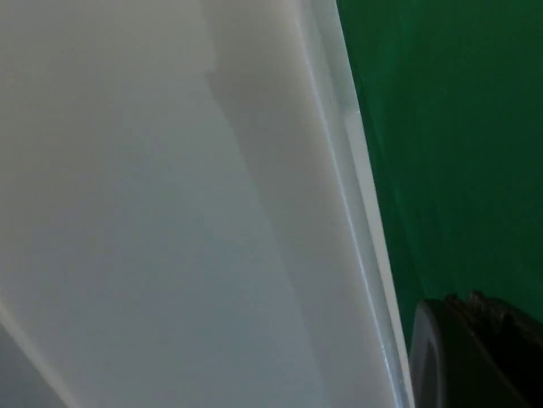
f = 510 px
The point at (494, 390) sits 83 mm from the camera.
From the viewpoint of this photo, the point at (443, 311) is 108 mm away.
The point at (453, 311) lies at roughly 107 mm from the camera.
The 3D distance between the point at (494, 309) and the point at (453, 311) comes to 9 mm.
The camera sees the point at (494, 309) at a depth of 108 mm.
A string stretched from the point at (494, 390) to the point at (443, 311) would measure 26 mm.
